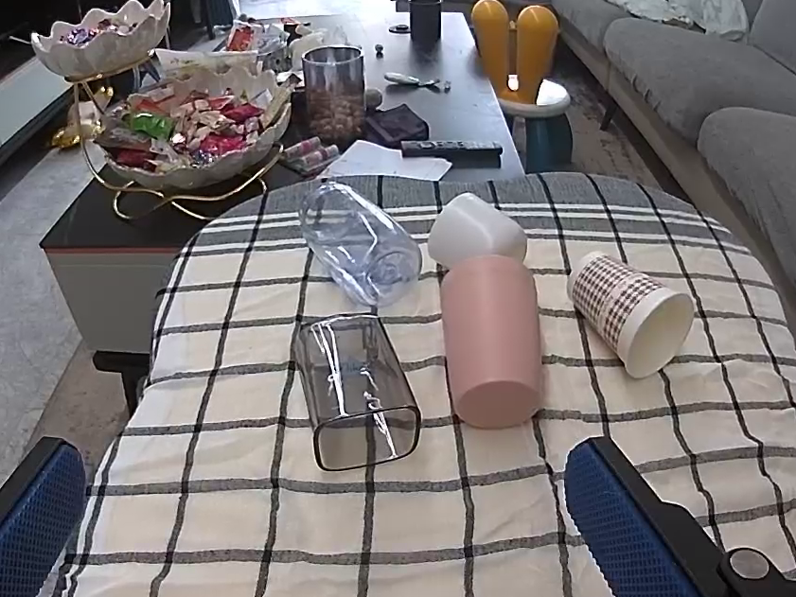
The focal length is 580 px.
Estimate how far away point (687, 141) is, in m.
1.14
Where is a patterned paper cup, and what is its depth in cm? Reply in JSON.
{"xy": [631, 313], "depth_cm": 37.1}
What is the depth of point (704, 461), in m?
0.33
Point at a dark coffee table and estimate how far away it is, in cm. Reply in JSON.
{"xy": [466, 114], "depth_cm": 99.2}
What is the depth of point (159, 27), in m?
0.68
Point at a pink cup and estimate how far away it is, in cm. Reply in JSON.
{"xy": [490, 346], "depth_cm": 36.2}
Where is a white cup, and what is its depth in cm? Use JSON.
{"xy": [476, 229], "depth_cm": 46.2}
